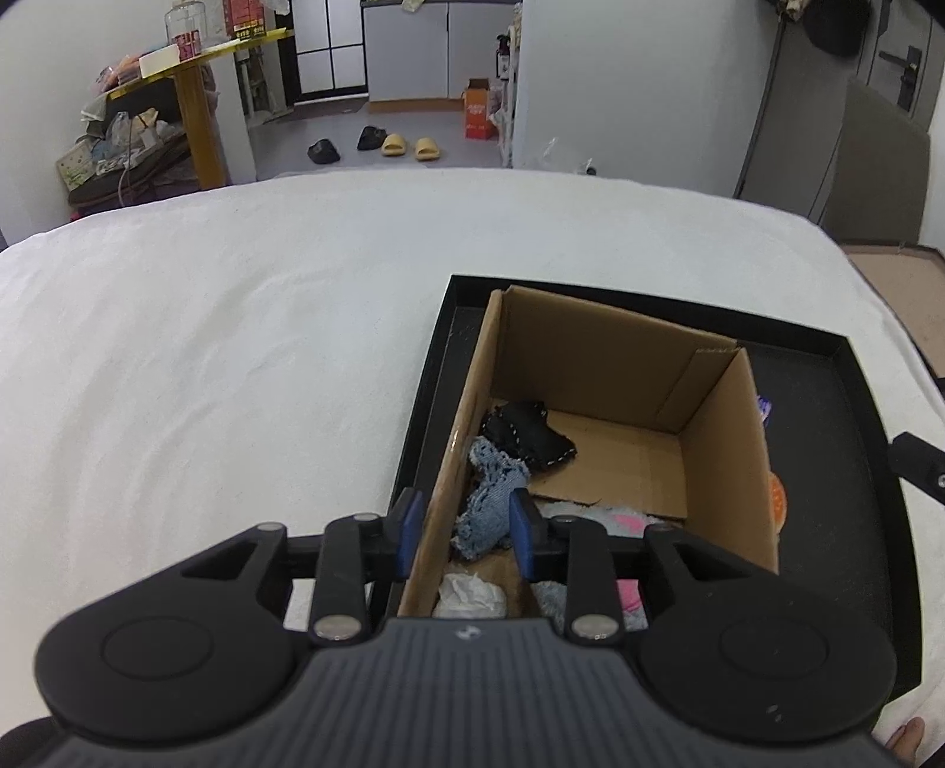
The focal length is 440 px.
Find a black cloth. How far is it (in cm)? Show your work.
Location: (532, 438)
Endpoints: (501, 405), (552, 469)
Size in pixels = sqrt((552 - 501)^2 + (469 - 405)^2) = 82 px
Physical size: about 5.1 cm
Depth = focal length * physical size / size in pixels = 440 * 5.1 / 82 = 27.4 cm
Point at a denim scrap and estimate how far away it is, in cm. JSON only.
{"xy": [494, 503], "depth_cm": 21.3}
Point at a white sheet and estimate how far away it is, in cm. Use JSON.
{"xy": [237, 355], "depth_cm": 35.5}
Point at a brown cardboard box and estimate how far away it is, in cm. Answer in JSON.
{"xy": [597, 355], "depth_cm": 25.7}
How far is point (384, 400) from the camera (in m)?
0.325
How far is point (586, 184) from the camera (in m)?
0.580
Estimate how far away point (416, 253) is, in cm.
45.1
